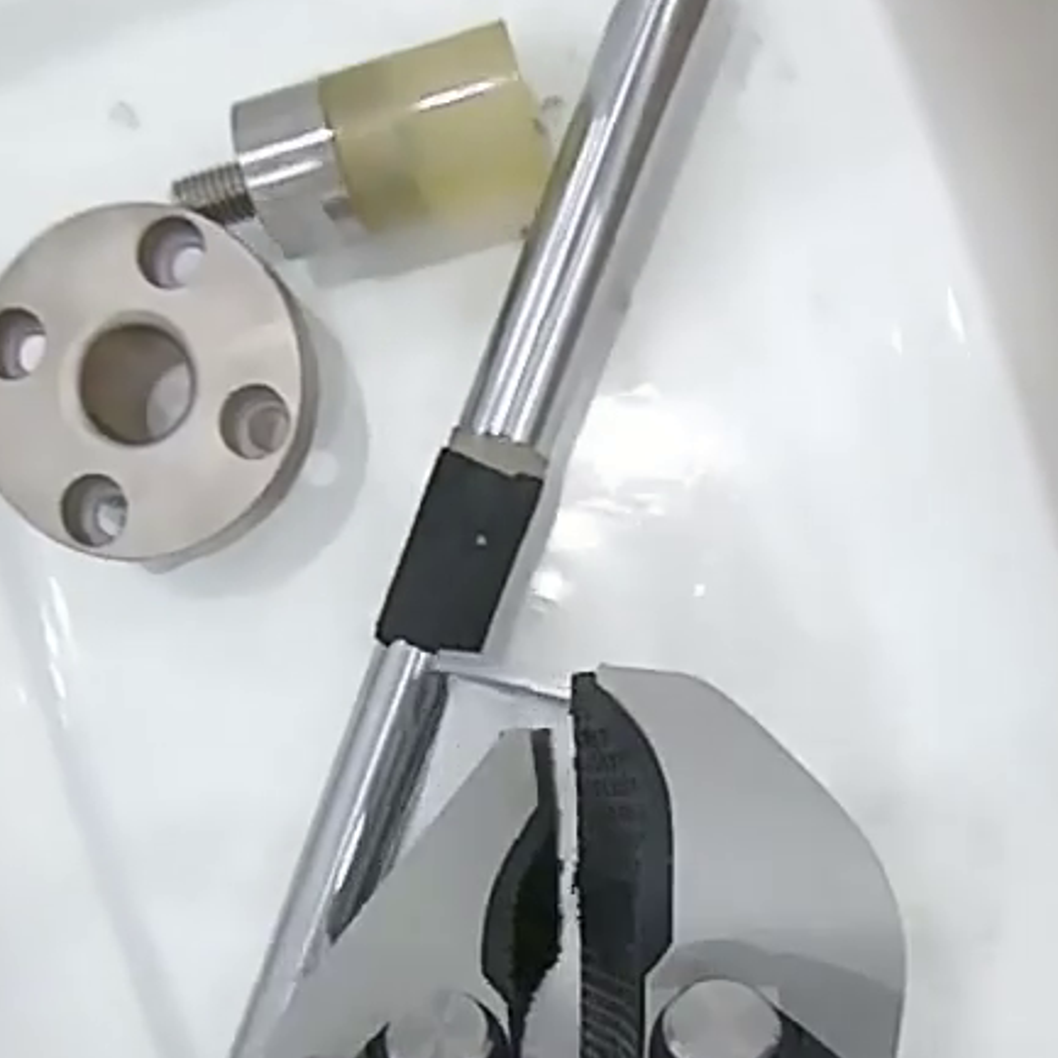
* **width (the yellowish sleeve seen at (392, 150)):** 3 centimeters
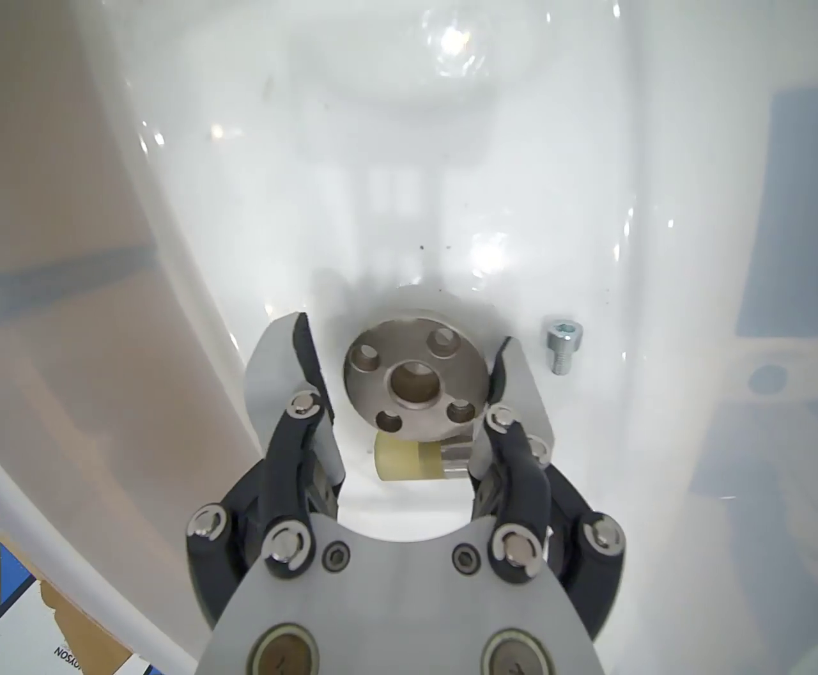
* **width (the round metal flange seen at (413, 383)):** 6 centimeters
